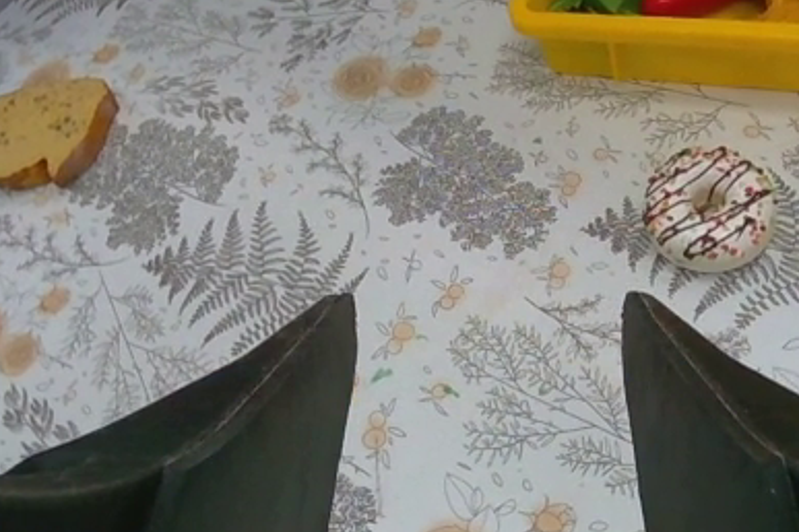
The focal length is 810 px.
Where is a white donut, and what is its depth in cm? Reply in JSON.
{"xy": [707, 198], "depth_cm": 42.3}
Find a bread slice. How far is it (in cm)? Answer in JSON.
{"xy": [36, 137], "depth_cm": 57.7}
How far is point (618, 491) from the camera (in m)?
0.386
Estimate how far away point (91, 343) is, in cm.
50.2
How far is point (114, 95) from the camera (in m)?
0.616
